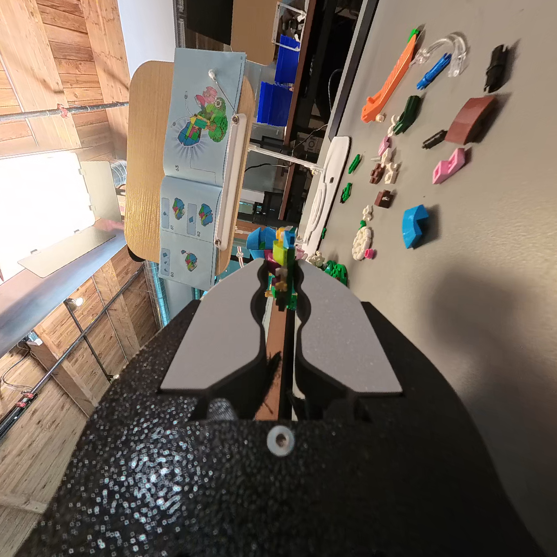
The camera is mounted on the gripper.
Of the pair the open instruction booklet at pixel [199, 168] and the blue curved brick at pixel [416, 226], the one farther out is the open instruction booklet.
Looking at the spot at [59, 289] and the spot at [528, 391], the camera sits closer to the spot at [528, 391].
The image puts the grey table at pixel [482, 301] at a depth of eight centimetres.
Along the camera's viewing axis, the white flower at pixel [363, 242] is nineteen centimetres out.
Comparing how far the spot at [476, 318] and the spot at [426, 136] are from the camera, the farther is the spot at [426, 136].
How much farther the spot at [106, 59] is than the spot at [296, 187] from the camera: one hundred twenty-one centimetres.
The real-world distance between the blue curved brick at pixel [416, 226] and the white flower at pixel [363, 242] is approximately seven centimetres.
